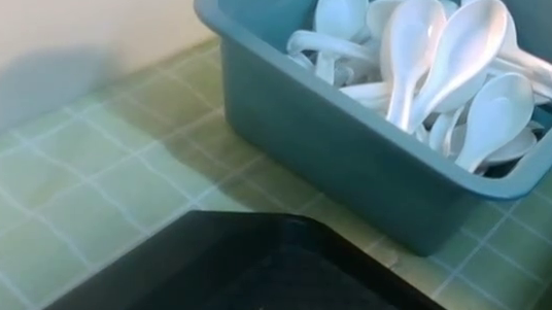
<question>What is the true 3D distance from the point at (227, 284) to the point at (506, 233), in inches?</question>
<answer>7.9 inches</answer>
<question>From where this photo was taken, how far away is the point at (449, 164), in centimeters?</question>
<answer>49.8 centimeters</answer>
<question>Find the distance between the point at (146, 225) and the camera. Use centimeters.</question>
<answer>54.1 centimeters</answer>
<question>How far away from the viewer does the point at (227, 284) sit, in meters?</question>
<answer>0.516 meters</answer>
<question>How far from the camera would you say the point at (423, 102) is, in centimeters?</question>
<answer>59.4 centimeters</answer>
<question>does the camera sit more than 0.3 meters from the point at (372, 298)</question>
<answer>yes</answer>
